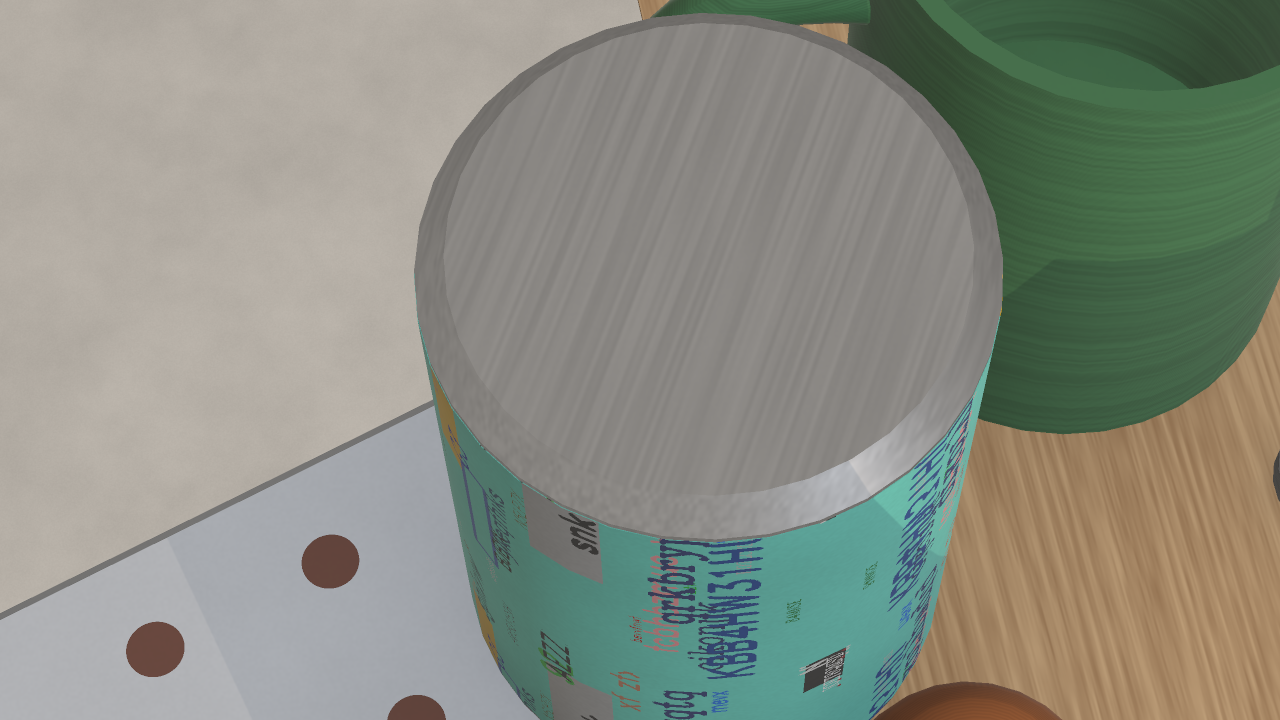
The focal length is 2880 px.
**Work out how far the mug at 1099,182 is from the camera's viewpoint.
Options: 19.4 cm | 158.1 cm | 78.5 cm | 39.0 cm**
39.0 cm

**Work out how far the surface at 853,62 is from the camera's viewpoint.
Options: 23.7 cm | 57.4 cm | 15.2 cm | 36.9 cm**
36.9 cm

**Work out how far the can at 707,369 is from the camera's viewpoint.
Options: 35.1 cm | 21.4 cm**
35.1 cm

